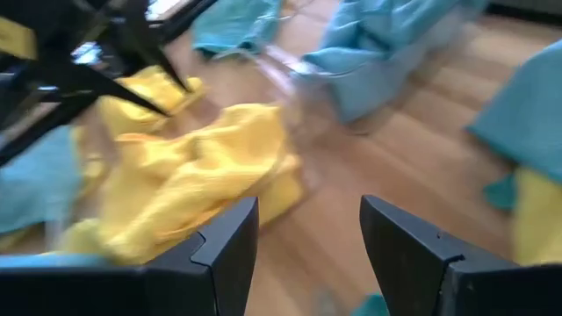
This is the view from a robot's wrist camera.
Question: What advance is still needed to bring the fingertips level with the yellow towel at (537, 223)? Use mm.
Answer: 77mm.

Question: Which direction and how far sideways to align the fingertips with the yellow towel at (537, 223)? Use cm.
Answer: Right: 17.0cm.

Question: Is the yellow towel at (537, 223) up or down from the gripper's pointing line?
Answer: Down.

